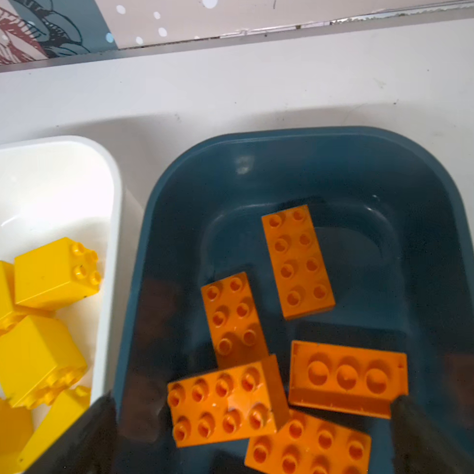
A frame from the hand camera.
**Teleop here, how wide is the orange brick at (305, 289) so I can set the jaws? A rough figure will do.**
3 centimetres

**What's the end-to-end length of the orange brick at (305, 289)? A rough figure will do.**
6 centimetres

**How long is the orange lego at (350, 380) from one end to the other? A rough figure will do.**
6 centimetres

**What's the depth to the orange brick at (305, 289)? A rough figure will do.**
20 centimetres

